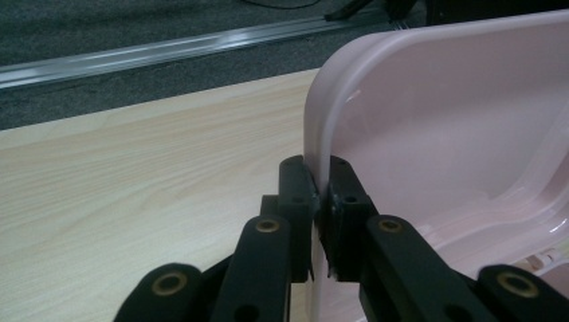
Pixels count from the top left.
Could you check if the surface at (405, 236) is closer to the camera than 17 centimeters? yep
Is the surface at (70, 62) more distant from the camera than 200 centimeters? nope
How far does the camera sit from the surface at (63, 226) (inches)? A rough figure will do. about 10 inches
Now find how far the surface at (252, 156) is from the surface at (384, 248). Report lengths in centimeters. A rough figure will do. about 26 centimeters
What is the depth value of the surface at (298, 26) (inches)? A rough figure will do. about 51 inches
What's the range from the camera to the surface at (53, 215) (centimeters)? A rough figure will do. about 26 centimeters
